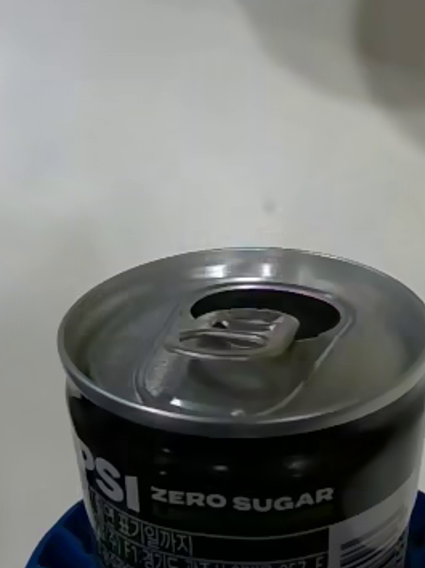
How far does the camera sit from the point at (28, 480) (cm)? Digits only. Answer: 30.1
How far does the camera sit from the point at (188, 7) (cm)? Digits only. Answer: 38.0
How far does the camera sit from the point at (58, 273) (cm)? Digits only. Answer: 34.1
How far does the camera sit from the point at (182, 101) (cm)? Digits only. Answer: 35.6
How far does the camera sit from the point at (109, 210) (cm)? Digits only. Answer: 34.5
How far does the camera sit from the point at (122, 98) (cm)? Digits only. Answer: 37.3
